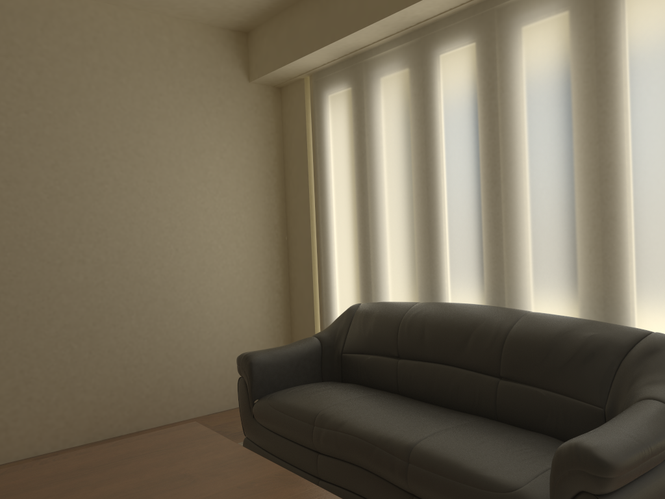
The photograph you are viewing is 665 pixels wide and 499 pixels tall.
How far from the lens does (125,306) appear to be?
404 cm

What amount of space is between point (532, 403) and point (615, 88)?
148cm

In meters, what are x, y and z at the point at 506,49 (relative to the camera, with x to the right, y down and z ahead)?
(0.94, -1.07, 3.09)

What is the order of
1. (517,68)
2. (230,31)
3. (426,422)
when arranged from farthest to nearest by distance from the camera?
(230,31)
(517,68)
(426,422)

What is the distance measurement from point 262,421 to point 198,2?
286 cm

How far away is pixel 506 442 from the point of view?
7.59 ft

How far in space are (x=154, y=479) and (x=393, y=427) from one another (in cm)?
104

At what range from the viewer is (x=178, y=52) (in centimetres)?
431

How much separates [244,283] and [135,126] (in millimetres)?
1445

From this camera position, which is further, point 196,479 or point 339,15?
point 339,15

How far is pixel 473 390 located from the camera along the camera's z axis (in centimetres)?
280

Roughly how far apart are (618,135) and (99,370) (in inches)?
136

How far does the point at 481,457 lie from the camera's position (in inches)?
86.2

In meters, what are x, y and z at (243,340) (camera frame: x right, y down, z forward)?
(-0.72, 0.73, 4.62)

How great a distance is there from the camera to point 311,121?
4.53 metres

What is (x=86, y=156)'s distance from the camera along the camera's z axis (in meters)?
3.90

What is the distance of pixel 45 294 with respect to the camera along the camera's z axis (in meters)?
3.73

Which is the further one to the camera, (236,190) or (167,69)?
(236,190)

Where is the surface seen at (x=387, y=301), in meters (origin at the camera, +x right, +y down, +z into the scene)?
(0.37, 0.35, 3.91)

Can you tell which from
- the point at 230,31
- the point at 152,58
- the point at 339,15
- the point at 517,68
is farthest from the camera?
the point at 230,31

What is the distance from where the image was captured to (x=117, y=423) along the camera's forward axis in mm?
4002

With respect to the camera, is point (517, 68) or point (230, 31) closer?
point (517, 68)

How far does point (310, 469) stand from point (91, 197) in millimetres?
2341
